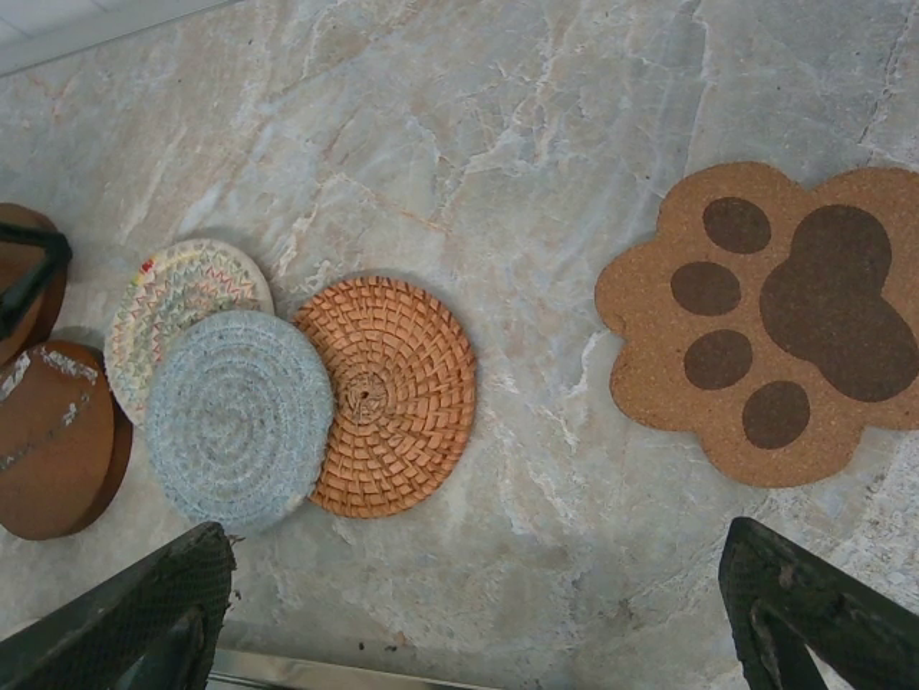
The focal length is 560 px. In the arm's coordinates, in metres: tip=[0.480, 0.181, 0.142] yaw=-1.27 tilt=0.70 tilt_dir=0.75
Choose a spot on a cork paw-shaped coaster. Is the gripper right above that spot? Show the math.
Cork paw-shaped coaster: at (776, 322)
Spot straight below the gripper: (592, 488)
Error right in the image: about 0.066 m
Error up in the image: about 0.059 m
Image right, in the arm's axes = (cos(yaw), sin(yaw)) = (cos(-1.27), sin(-1.27)) = (0.296, -0.955)
Image up, in the arm's axes = (-sin(yaw), cos(yaw)) = (0.955, 0.296)
Move = error right * image right + error up * image up = 0.066 * (0.296, -0.955) + 0.059 * (0.955, 0.296) = (0.076, -0.046) m
New position = tip + move = (0.480, 0.181) + (0.076, -0.046) = (0.556, 0.135) m
Distance to move = sqrt(0.076^2 + (-0.046)^2) = 0.089 m
Lined up (within 0.02 m)? 0.089 >= 0.02, so no
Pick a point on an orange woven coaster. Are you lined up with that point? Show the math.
Orange woven coaster: at (385, 394)
Spot straight below the gripper: (592, 488)
Error right in the image: about -0.088 m
Error up in the image: about 0.038 m
Image right, in the arm's axes = (cos(yaw), sin(yaw)) = (cos(-1.27), sin(-1.27)) = (0.296, -0.955)
Image up, in the arm's axes = (-sin(yaw), cos(yaw)) = (0.955, 0.296)
Move = error right * image right + error up * image up = -0.088 * (0.296, -0.955) + 0.038 * (0.955, 0.296) = (0.010, 0.095) m
New position = tip + move = (0.480, 0.181) + (0.010, 0.095) = (0.490, 0.276) m
Distance to move = sqrt(0.010^2 + 0.095^2) = 0.096 m
Lined up (within 0.02 m)? 0.096 >= 0.02, so no
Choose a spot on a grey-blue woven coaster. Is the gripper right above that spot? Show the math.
Grey-blue woven coaster: at (237, 419)
Spot straight below the gripper: (592, 488)
Error right in the image: about -0.160 m
Error up in the image: about 0.028 m
Image right, in the arm's axes = (cos(yaw), sin(yaw)) = (cos(-1.27), sin(-1.27)) = (0.296, -0.955)
Image up, in the arm's axes = (-sin(yaw), cos(yaw)) = (0.955, 0.296)
Move = error right * image right + error up * image up = -0.160 * (0.296, -0.955) + 0.028 * (0.955, 0.296) = (-0.021, 0.161) m
New position = tip + move = (0.480, 0.181) + (-0.021, 0.161) = (0.459, 0.342) m
Distance to move = sqrt((-0.021)^2 + 0.161^2) = 0.162 m
Lined up (within 0.02 m)? 0.162 >= 0.02, so no
